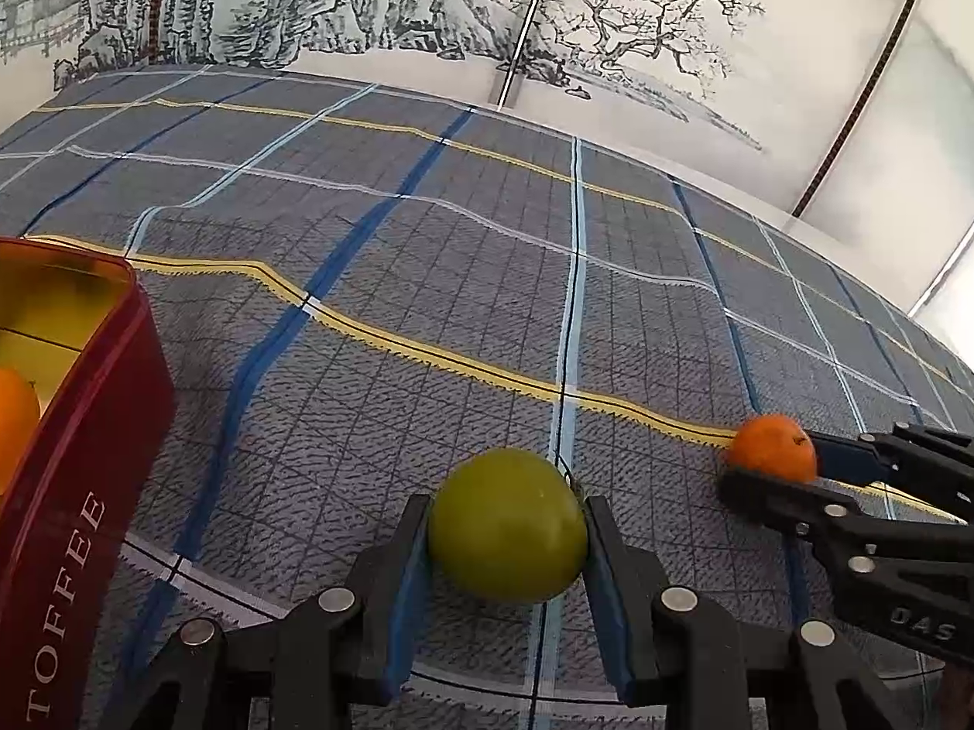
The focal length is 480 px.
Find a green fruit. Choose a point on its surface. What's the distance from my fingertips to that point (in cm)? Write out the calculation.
Where the fingertips would meet: at (507, 510), depth ≈ 13.1 cm
Green fruit: at (509, 537), depth ≈ 9.5 cm
Forward = object depth - fingertip depth = 9.5 - 13.1 = -3.6 cm
Right of the fingertips ≈ 0.0 cm
Down from the fingertips ≈ -0.4 cm
Distance = √(forward² + right² + down²) = √((-3.6)² + 0.0² + (-0.4)²) = 3.6 cm
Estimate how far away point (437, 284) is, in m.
0.20
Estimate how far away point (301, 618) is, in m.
0.07
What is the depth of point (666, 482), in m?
0.17
